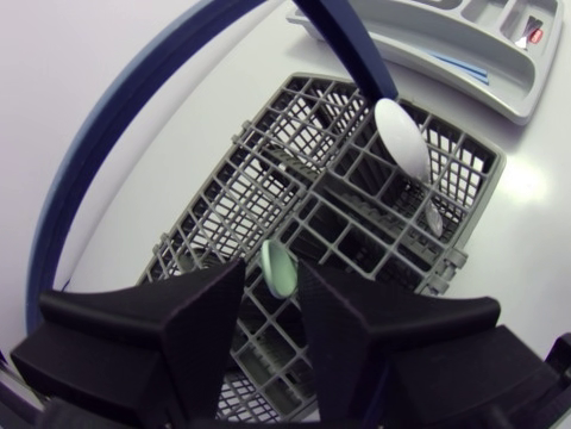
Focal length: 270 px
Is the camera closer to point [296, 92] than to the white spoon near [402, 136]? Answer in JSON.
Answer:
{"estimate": false}
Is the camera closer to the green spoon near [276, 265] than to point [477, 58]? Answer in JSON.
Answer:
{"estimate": true}
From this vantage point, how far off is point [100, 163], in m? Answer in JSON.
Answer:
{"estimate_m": 0.060}
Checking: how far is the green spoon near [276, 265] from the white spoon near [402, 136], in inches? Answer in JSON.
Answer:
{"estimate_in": 2.7}
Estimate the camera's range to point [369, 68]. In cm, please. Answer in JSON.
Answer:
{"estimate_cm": 10.2}
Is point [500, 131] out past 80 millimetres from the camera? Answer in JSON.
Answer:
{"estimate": true}
